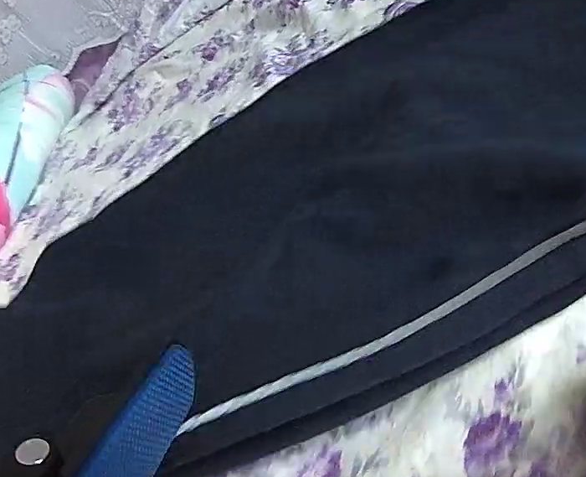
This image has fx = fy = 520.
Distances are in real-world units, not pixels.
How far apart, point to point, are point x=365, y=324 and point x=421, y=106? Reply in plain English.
Around 8.5 centimeters, point to point.
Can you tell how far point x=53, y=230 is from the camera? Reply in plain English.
Close to 49.2 centimeters.
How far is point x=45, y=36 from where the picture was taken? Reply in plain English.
The camera is 70.5 centimeters from point x=45, y=36.
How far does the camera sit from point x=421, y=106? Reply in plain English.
The depth is 18.3 centimeters.
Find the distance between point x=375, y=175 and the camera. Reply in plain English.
17.5 centimeters or so.
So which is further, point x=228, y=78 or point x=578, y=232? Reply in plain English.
Point x=228, y=78.
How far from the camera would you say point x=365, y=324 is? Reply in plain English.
The camera is 15.5 centimeters from point x=365, y=324.
